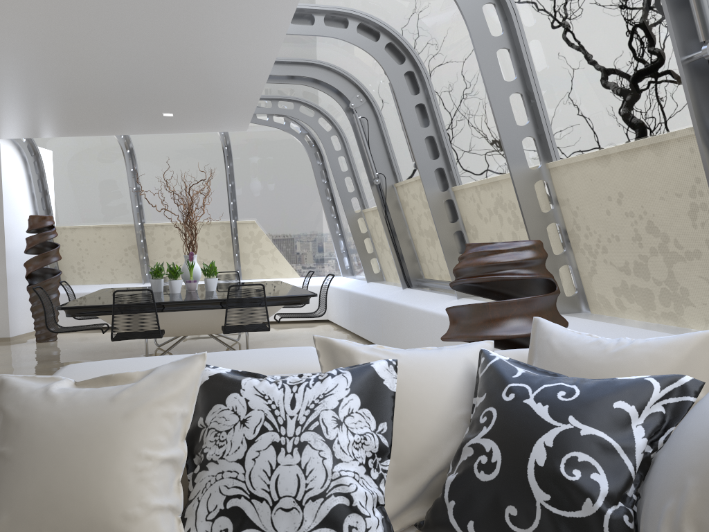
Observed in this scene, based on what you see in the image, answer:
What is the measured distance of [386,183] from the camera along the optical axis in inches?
269

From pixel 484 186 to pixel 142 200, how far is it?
692 cm

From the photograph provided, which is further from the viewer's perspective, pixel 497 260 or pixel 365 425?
pixel 497 260

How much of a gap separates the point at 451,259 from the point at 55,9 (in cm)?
364

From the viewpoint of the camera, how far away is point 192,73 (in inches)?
227

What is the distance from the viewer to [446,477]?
5.41ft

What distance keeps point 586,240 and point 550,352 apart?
2230 millimetres

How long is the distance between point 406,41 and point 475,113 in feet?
3.37

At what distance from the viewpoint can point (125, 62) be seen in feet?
17.6

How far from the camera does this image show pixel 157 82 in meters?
6.01

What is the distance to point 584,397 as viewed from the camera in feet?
4.80

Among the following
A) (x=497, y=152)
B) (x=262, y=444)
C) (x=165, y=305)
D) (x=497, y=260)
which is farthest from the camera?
(x=165, y=305)

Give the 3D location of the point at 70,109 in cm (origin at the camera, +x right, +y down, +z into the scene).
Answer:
(-324, -179, 700)

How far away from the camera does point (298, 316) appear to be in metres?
7.09

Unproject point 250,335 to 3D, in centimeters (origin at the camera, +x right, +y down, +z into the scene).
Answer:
(-150, 100, 884)

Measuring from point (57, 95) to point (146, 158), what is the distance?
11.6ft

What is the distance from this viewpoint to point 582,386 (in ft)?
4.94

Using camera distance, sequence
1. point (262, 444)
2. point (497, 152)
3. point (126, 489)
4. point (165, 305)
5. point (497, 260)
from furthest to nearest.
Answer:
point (165, 305) > point (497, 152) > point (497, 260) > point (262, 444) > point (126, 489)

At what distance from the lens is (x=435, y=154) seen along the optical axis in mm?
5591

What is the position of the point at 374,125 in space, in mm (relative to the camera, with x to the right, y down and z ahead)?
(221, -1575, 6865)

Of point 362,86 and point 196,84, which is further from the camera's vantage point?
point 362,86

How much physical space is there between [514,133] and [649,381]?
280 cm

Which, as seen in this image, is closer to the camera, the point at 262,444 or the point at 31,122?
the point at 262,444
